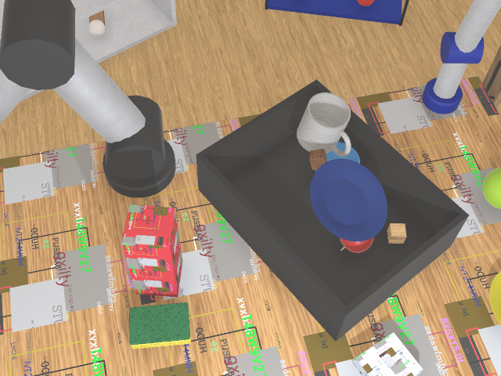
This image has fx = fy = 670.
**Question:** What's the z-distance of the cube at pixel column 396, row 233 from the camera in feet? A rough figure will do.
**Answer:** 4 feet

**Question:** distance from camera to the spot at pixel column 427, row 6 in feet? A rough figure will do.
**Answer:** 9 feet

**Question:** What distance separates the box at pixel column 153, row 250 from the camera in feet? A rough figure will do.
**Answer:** 3 feet

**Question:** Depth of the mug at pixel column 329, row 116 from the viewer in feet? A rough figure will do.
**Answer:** 4 feet

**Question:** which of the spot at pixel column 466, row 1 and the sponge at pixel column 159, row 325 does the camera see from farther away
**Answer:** the spot at pixel column 466, row 1

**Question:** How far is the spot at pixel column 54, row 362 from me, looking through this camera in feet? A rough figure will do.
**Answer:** 4 feet

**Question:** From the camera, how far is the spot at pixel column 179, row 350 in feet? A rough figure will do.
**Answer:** 4 feet

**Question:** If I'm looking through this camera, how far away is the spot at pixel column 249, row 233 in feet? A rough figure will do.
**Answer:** 4 feet

